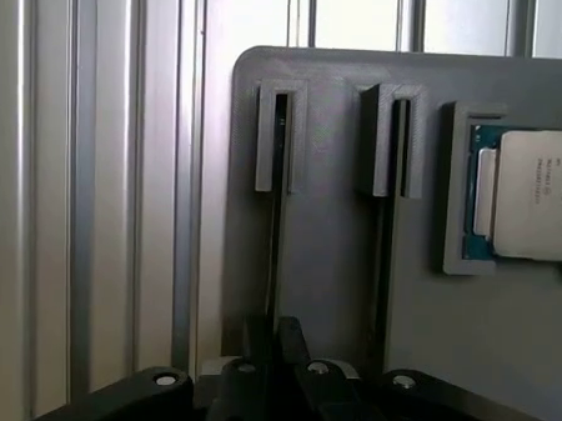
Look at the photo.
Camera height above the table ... 7 inches.
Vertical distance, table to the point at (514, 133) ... 1 inch.
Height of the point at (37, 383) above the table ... 0 inches.
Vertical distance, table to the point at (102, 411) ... 4 inches.
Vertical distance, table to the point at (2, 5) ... 0 inches.
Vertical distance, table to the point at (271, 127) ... 1 inch.
